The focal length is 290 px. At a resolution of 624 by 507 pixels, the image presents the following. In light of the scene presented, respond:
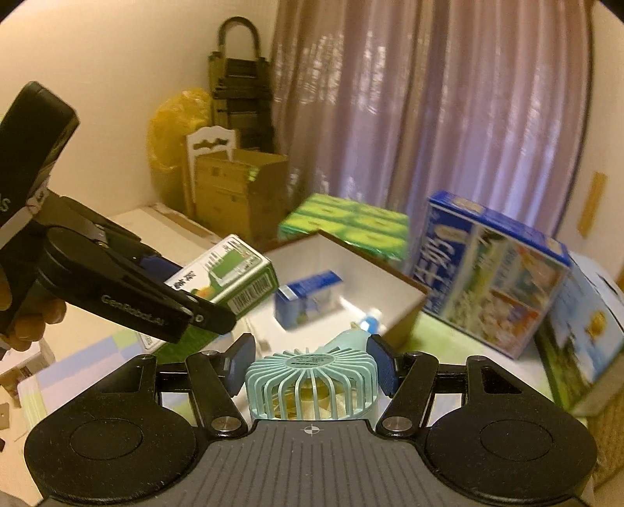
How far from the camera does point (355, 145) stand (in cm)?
156.3

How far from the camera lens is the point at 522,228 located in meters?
0.417

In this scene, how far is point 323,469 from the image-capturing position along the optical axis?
0.146 ft

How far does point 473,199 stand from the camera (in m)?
1.257

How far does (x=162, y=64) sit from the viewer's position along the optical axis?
116.2 cm

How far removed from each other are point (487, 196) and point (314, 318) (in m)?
1.170

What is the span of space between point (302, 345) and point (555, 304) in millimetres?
530

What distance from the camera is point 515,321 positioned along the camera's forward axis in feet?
1.424

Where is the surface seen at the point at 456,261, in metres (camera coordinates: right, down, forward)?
(0.258, -0.013, 0.480)

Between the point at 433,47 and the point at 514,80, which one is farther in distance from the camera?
the point at 433,47

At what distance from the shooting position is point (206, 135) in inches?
53.51

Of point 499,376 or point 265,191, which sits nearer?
point 499,376

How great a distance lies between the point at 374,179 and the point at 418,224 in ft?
1.190

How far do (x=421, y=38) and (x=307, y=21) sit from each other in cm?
78.1

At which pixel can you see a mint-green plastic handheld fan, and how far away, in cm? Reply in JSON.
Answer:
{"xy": [312, 384], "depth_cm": 11.2}

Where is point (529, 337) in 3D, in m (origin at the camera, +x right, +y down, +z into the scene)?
(0.404, 0.127, 0.421)

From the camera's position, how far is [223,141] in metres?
1.463

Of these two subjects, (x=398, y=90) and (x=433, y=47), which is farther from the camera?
(x=398, y=90)
